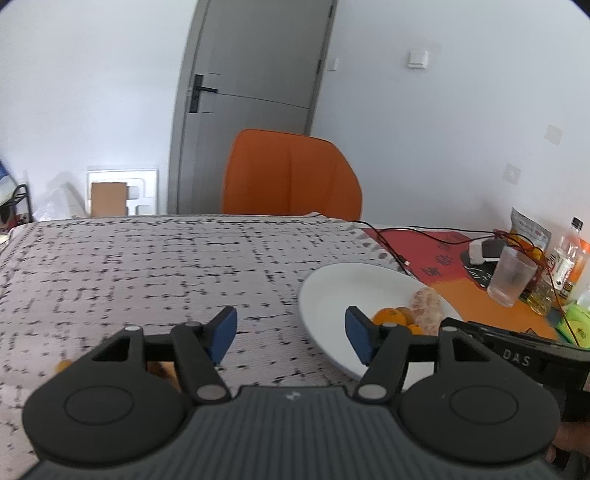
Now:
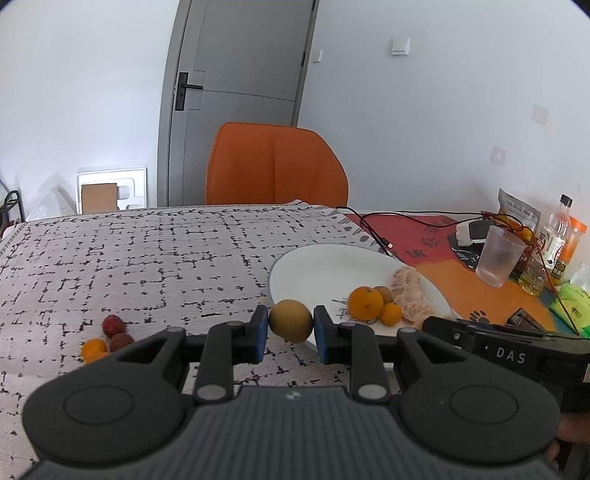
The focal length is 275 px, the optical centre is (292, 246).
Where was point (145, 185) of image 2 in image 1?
[156, 187]
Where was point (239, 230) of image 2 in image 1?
[260, 244]
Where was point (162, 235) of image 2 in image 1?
[182, 245]
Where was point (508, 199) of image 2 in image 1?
[520, 218]
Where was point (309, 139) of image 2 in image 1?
[325, 149]
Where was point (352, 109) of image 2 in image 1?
[367, 119]
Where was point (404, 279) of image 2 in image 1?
[424, 300]
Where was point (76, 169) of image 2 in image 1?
[85, 166]
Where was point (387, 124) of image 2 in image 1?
[402, 137]
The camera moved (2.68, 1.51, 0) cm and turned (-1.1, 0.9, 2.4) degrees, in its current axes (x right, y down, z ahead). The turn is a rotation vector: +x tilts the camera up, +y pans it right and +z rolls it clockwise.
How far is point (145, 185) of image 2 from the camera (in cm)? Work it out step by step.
Match in image 1: (156, 187)
Lens distortion: too large to triangulate
Depth ≈ 148.6 cm
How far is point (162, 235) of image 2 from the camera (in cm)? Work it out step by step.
Match in image 1: (182, 245)
Lens distortion: too large to triangulate
Depth ≈ 38.2 cm
